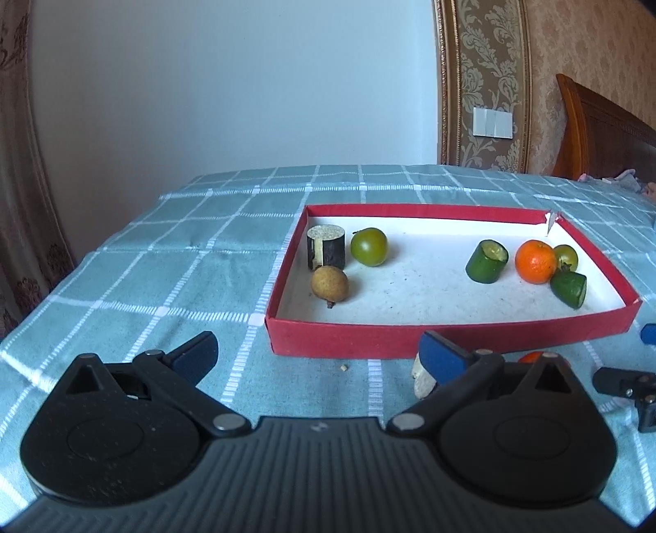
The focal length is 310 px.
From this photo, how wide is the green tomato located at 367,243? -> Approx. 32 millimeters
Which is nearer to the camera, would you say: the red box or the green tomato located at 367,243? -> The green tomato
